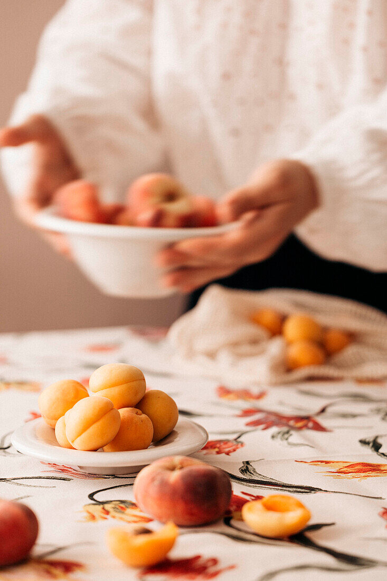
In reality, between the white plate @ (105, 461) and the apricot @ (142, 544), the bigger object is the white plate.
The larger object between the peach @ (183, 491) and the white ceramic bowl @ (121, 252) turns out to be the white ceramic bowl.
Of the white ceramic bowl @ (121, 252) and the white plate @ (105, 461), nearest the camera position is the white plate.
